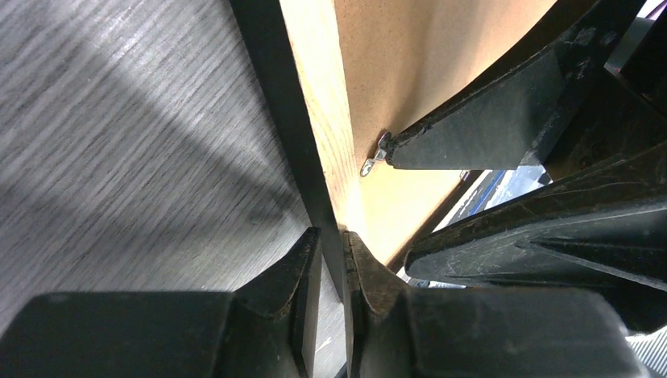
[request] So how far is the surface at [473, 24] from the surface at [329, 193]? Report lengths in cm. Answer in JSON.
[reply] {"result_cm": 11.2}
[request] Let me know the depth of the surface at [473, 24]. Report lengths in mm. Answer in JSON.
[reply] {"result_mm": 163}
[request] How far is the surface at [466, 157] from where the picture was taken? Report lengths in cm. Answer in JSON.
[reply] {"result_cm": 15.8}
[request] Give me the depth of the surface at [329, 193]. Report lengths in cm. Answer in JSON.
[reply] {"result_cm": 12.2}
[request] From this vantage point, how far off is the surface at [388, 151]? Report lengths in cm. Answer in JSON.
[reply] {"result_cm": 15.5}
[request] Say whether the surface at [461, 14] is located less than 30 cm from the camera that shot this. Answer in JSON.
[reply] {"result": true}
